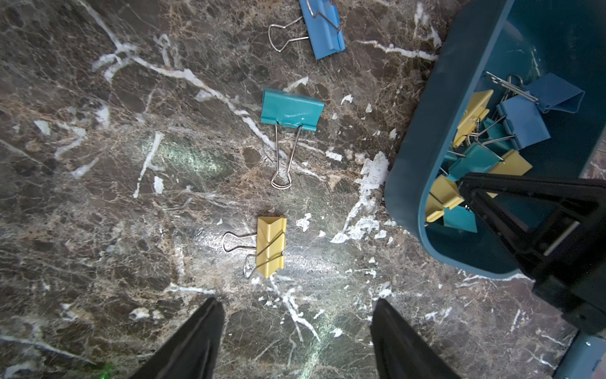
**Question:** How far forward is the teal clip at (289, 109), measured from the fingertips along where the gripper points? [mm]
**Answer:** Estimated 124 millimetres.

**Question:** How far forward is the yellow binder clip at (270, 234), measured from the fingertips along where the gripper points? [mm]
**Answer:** Estimated 89 millimetres.

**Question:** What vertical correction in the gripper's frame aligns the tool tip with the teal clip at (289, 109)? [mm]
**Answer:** Move the gripper 63 millimetres up.

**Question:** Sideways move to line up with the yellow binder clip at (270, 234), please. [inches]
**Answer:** 0.9 inches to the left, approximately.

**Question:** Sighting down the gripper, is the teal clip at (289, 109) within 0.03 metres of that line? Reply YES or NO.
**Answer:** NO

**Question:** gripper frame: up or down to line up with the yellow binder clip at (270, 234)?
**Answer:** The gripper should go down.

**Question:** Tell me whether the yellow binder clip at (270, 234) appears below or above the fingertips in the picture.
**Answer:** The yellow binder clip at (270, 234) appears above the fingertips in the picture.

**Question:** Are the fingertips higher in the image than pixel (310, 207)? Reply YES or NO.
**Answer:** NO.

